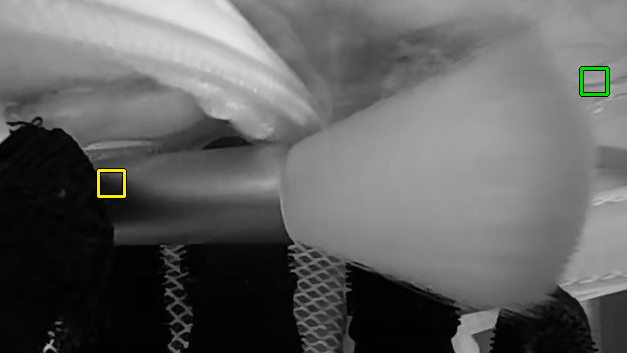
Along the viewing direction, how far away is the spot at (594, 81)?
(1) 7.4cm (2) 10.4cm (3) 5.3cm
(2) 10.4cm
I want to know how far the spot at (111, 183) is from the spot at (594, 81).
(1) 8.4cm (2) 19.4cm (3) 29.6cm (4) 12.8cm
(1) 8.4cm
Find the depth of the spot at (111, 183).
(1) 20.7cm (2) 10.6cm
(2) 10.6cm
